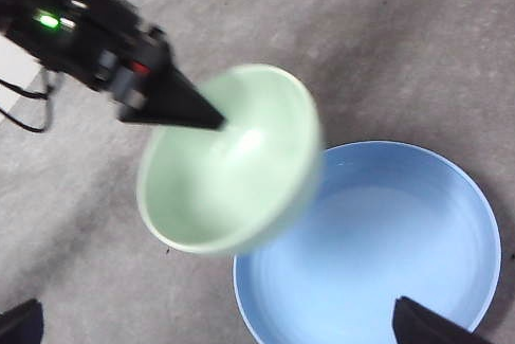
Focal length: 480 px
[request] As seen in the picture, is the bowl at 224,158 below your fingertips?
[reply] No.
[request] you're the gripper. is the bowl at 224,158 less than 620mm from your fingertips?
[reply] Yes.
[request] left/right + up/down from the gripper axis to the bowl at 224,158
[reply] Right: 5mm, down: 39mm.
